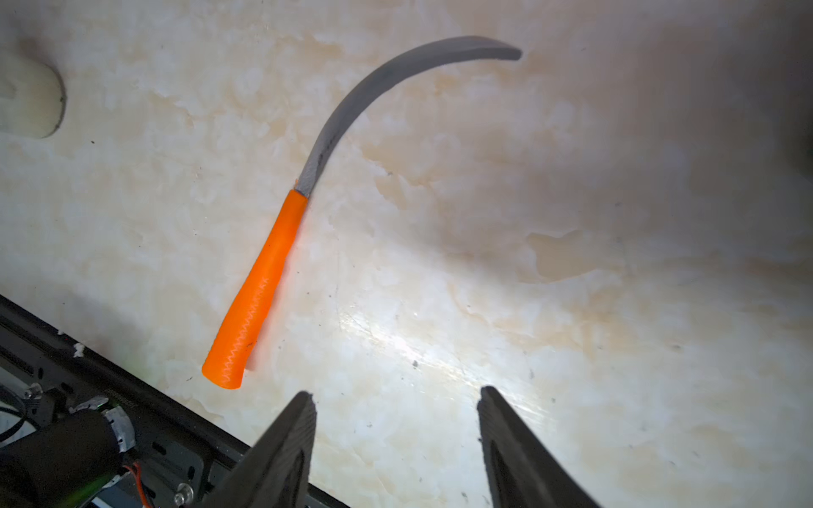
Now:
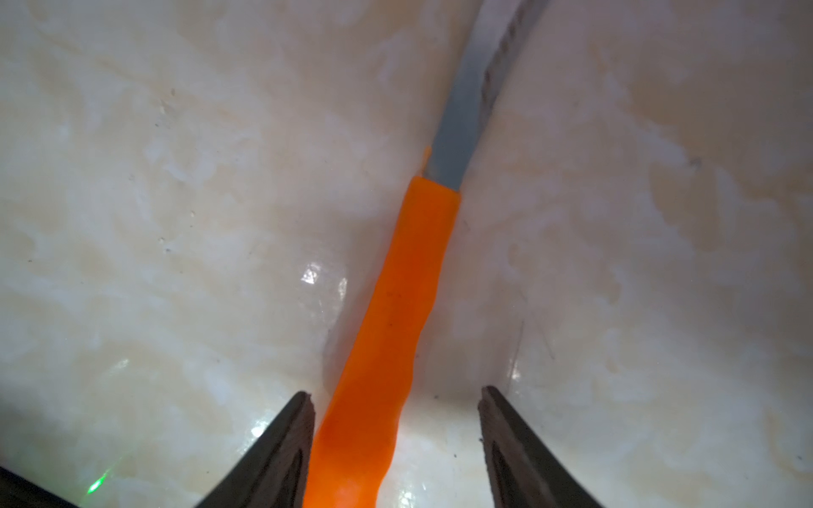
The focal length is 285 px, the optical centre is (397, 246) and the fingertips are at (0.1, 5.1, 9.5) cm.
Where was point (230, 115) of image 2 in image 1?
[221, 175]
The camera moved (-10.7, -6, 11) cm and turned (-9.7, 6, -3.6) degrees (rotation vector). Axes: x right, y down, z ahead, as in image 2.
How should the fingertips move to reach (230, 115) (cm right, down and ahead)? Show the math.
Same point in image 1: (221, 175)
Lens distortion: small
Corrected for the turn = (221, 175) rotated by (9.7, -6, 3.6) degrees = (170, 99)
Parallax in x = 170 - 230 = -60 px
Pixels from centre = 170 - 397 = -227 px
Depth = (focal length · move right - pixels from centre · move ahead) / parallax = (285 · (-10.7) - (-227) · 11) / (-60) = (-3049.5 - (-2497)) / (-60) = -552.5 / (-60) = 9.2 cm
Right of the camera ≈ -5.4 cm
Down from the camera ≈ -3.9 cm
Offset = (right, down, depth) - fingertips = (-5.4, -3.9, 9.2) - (0.1, 5.1, 9.5) = (-5.5, -9.0, -0.3) cm
Between the fingers? no
